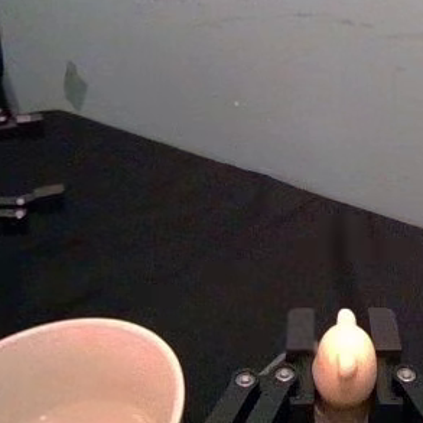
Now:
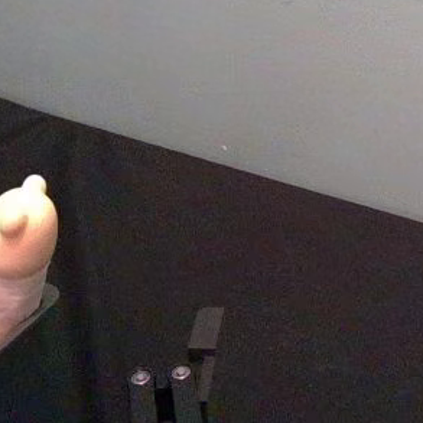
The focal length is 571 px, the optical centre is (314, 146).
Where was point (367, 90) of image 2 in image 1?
out of view
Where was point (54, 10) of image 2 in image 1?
[326, 104]
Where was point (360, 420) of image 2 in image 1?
out of view
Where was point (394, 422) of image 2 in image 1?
out of view
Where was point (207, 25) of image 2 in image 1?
out of view
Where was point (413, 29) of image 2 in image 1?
out of view
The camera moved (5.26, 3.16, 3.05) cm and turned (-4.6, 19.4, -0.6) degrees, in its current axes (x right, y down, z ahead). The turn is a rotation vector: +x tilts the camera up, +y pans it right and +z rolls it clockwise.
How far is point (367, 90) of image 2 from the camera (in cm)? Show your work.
In image 1: out of view, so can't triangulate
Estimated depth: about 40.4 cm
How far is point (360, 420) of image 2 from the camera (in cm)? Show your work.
In image 1: out of view, so can't triangulate
Estimated depth: about 27.7 cm
